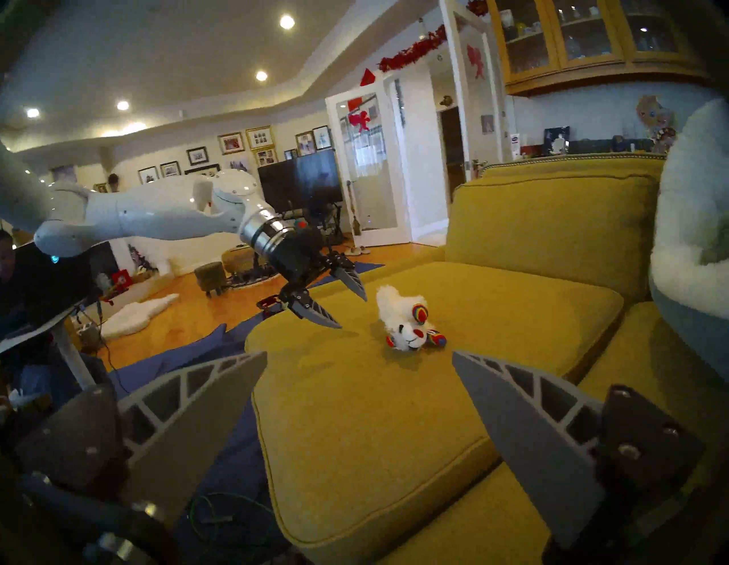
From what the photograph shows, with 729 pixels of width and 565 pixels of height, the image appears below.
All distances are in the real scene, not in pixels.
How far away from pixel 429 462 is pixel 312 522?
0.455 ft

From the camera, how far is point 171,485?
5.6 cm

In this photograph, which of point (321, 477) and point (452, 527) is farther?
point (321, 477)

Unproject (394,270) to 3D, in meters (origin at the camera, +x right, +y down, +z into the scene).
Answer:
(0.118, -0.031, 0.941)

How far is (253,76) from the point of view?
11.978 ft

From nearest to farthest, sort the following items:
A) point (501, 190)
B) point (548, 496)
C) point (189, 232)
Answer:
1. point (548, 496)
2. point (189, 232)
3. point (501, 190)

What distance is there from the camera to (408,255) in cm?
327.1

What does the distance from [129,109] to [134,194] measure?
4.81 metres

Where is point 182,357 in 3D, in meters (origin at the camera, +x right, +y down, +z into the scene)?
(-1.281, 0.562, 1.887)

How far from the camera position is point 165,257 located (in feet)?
14.40

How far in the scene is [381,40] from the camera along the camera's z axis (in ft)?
9.05

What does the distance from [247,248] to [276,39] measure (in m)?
2.55

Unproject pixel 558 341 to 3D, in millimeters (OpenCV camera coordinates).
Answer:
(312, 96, 401)

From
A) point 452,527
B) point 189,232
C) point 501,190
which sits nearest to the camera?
point 452,527

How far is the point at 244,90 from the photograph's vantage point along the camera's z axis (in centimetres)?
406.5

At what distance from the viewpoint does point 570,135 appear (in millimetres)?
1662

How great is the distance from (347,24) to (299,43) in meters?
0.78

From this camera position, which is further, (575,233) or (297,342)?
(575,233)

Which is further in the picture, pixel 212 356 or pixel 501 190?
pixel 212 356

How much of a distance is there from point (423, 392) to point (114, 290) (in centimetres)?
480.4

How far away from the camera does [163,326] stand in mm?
2622

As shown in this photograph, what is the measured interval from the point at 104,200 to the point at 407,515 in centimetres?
64.2

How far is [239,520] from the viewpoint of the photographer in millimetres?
787
